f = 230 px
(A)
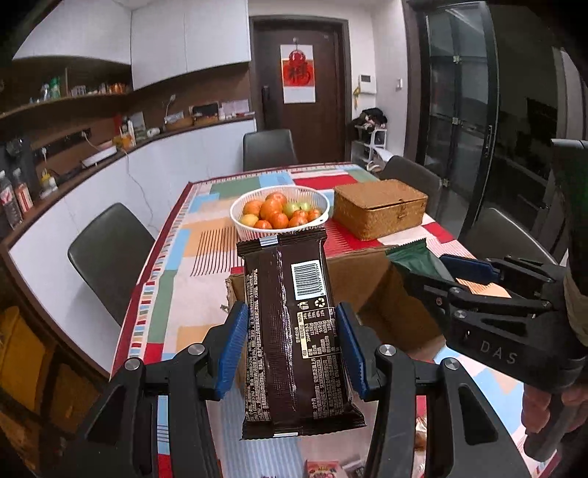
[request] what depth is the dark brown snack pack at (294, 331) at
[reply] Approx. 4.6 in.
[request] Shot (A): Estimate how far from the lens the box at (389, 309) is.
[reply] Approx. 13.2 in.
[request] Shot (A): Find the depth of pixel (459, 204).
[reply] Approx. 52.4 in.
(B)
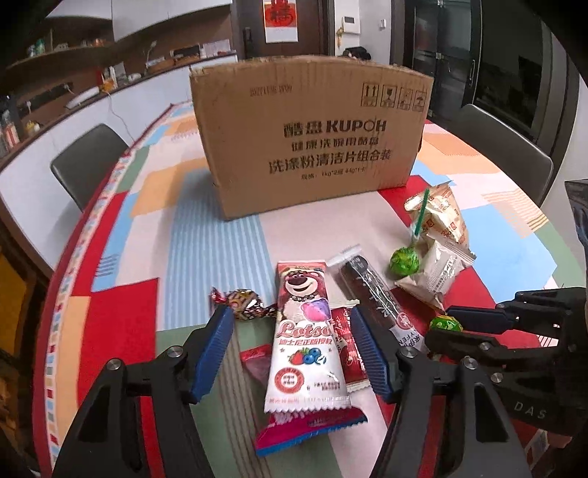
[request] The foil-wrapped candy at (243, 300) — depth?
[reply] Approx. 6.0 in.
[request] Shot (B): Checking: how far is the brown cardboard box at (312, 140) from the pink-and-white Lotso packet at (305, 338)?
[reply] Approx. 6.3 in.
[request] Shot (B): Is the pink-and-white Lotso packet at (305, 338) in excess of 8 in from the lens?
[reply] No.
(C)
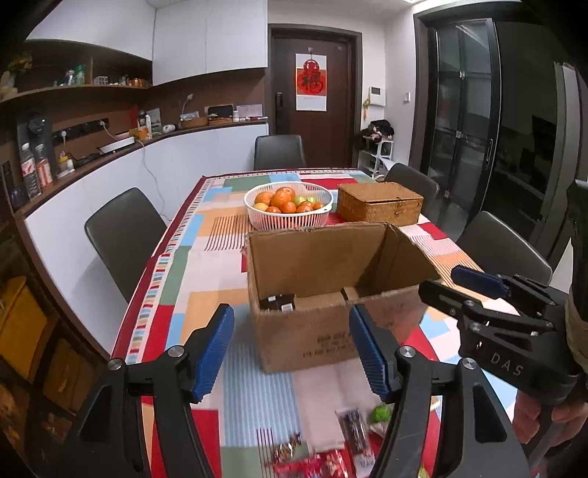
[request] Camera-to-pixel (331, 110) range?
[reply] Approx. 83.1 in.
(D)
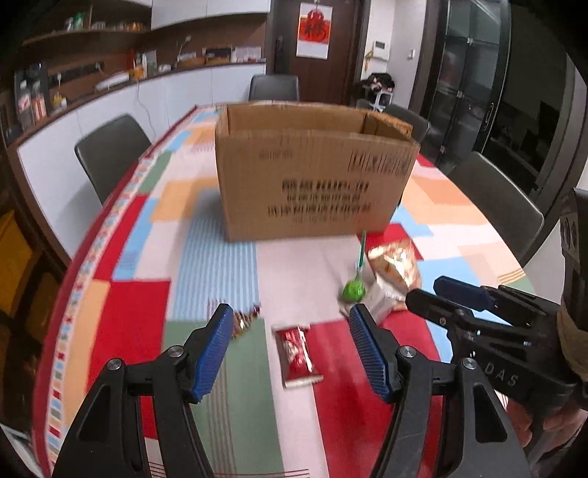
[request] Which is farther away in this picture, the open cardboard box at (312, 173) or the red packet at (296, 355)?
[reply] The open cardboard box.
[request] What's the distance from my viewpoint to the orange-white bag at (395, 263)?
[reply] Approx. 9.3 in.
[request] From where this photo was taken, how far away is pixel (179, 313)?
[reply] Approx. 8.7 in.
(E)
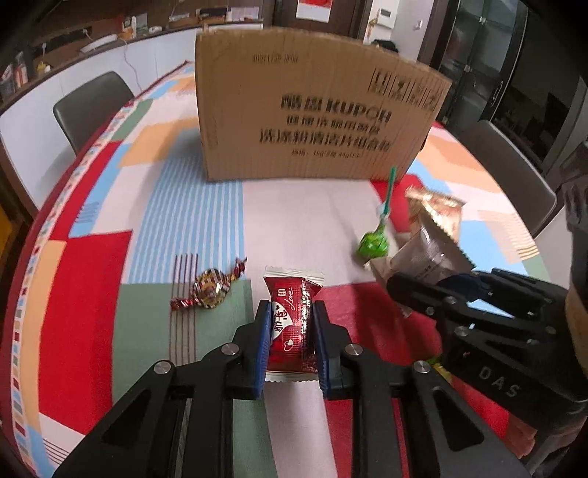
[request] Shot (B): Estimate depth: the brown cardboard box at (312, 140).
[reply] Approx. 7.2 in.
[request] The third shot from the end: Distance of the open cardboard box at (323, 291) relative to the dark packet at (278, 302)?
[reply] Approx. 3.6 in.
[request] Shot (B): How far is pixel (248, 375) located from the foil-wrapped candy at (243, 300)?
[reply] Approx. 2.1 in.
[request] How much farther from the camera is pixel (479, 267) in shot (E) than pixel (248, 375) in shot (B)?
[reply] 2.6 in.
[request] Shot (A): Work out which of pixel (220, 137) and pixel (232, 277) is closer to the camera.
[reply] Pixel (232, 277).
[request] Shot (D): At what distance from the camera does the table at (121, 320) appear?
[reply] Approx. 7.9 in.
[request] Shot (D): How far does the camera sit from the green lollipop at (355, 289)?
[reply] Approx. 9.2 in.
